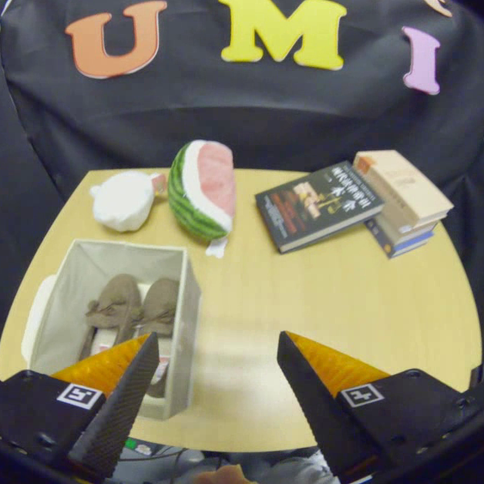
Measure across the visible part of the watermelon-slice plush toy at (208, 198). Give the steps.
Actual span ≈ 13.8 cm
Opposite edges: (168, 198), (235, 198)
Apparent span = 235 - 168 = 67 px
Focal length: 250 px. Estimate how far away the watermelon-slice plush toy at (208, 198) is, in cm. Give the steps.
Distance from the camera = focal length × actual span / apparent span = 250 × 13.8 / 67 = 51.5 cm
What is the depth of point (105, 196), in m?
0.514
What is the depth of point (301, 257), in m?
0.510
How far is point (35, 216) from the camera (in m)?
0.853
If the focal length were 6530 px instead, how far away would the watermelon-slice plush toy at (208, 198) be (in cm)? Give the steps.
Distance from the camera = focal length × actual span / apparent span = 6530 × 13.8 / 67 = 1345.0 cm
